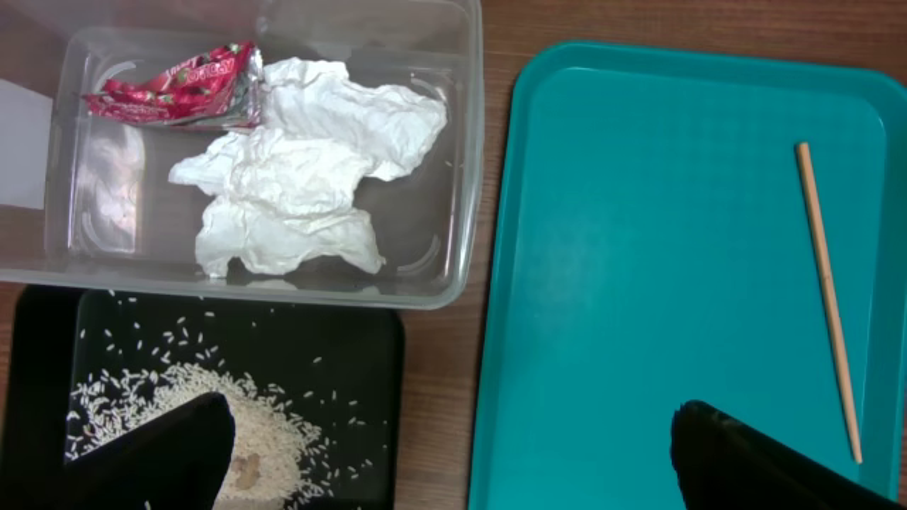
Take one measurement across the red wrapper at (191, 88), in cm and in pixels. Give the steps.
Real span ≈ 12.6 cm
Opposite edges: (85, 95), (256, 84)
Apparent span = √((256 − 85)² + (95 − 84)²) = 171 px
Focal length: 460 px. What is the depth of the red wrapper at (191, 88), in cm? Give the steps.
Distance from the camera = focal length × real span / apparent span = 460 × 12.6 / 171 = 33.9 cm
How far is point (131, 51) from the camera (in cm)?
34.9
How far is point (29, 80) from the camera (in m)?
0.309
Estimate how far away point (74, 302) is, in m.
0.346
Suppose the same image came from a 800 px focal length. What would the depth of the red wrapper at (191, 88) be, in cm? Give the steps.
Distance from the camera = focal length × real span / apparent span = 800 × 12.6 / 171 = 58.9 cm
